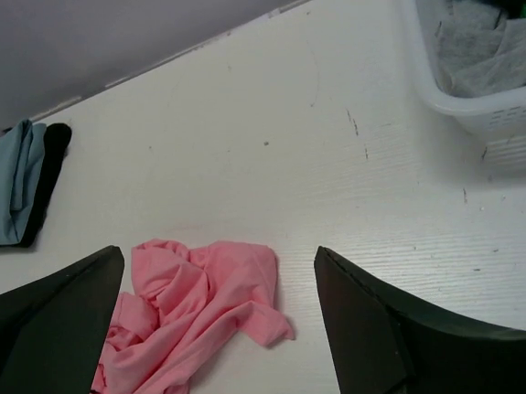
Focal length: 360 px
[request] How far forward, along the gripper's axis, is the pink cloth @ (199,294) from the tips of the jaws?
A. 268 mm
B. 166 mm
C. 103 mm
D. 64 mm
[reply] C. 103 mm
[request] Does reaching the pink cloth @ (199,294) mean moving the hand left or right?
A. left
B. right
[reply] A. left
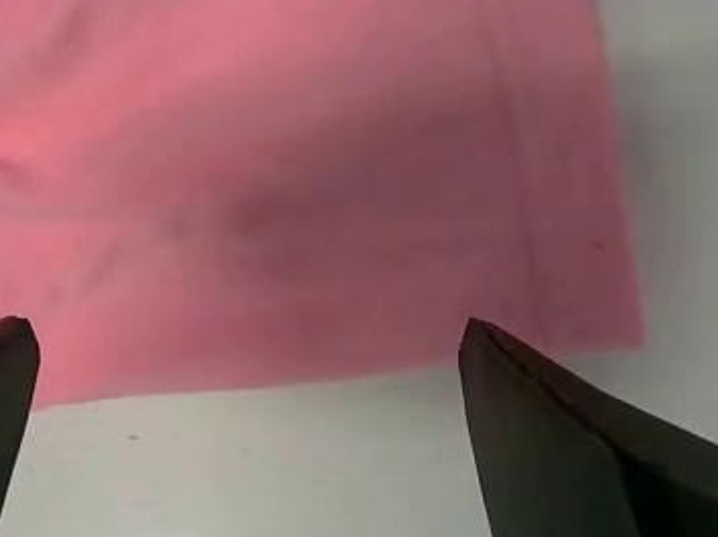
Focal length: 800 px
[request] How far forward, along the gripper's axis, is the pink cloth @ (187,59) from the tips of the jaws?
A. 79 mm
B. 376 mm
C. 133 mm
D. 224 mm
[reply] A. 79 mm
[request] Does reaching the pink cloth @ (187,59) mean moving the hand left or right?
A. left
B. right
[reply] A. left
